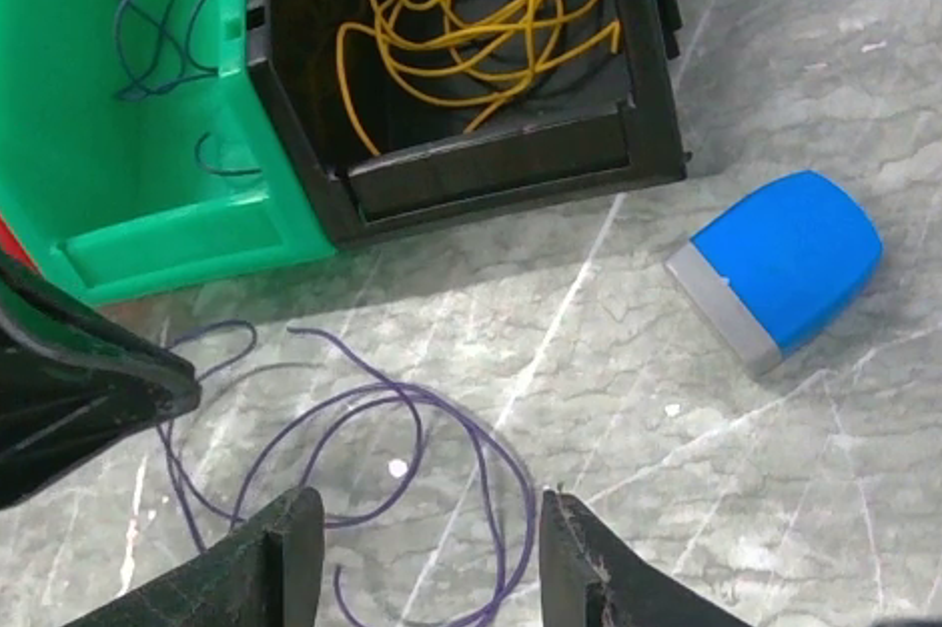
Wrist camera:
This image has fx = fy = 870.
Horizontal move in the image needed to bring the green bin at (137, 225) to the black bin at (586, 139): right.
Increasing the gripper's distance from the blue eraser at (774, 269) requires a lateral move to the left.
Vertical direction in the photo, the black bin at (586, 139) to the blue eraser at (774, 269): down.
